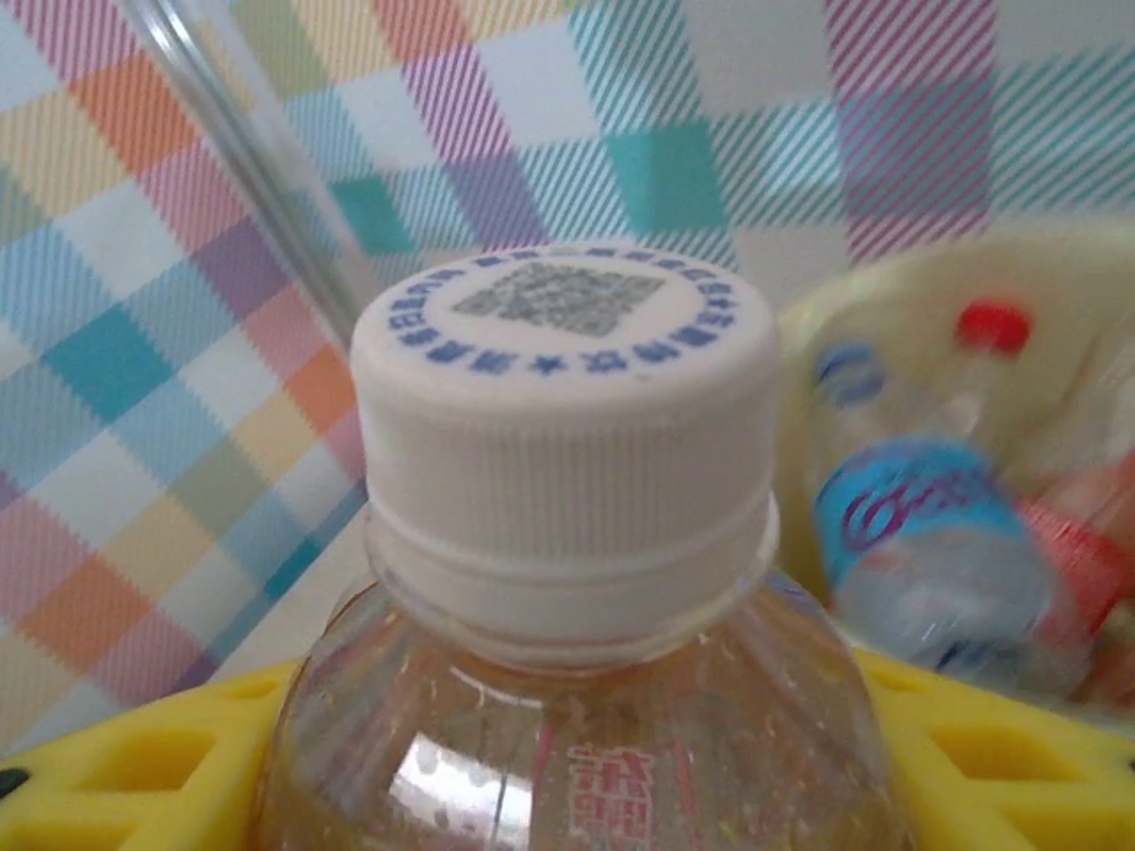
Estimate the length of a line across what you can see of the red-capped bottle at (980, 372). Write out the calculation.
Physical span ≈ 3.1 cm
Edge pixels: (951, 366), (1010, 380)
Span in the image = √((1010 - 951)² + (380 - 366)²) = 61 px
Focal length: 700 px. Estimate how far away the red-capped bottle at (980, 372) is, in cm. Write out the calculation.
Depth = focal length · physical span / span in the image = 700 · 3.1 / 61 = 35.6 cm
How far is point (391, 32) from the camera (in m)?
0.57
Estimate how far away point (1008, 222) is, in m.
0.44
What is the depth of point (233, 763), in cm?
6.5
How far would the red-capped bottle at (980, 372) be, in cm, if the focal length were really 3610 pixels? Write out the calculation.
Depth = focal length · physical span / span in the image = 3610 · 3.1 / 61 = 183.5 cm
